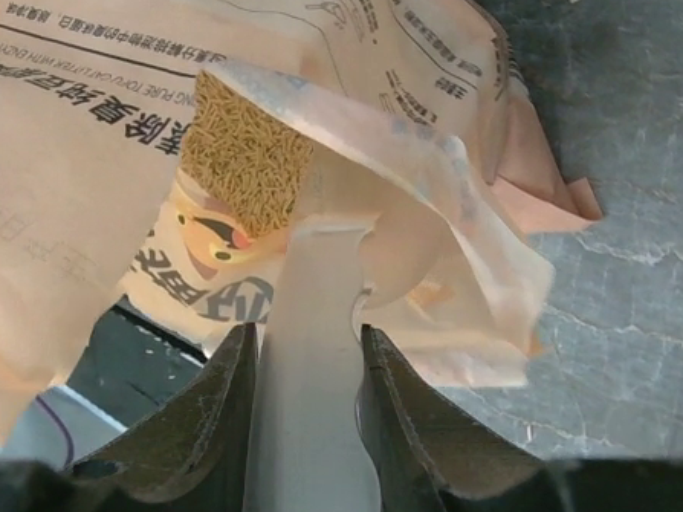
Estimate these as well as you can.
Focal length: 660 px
Point (123, 98) further away than point (662, 66)?

no

How far would I have to move to get from point (642, 173) to point (262, 425) in a straight line? I need it in centimeters. Just the number.

23.6

Quick sanity check: point (642, 173) more than 60 cm out from the camera?

no

Which is closer to where the photo was taken from, point (489, 257) or point (631, 385)?

point (489, 257)

So how far away from us is point (587, 381) in this picture? I need it in centimeters. Just the number.

33.9

Point (262, 425) is how far from the camera? I need it in centimeters. Just the number.

12.2

Could you tell me how far apart point (587, 381) and point (489, 257) really are? I need it in centimeters. Just the number.

19.7

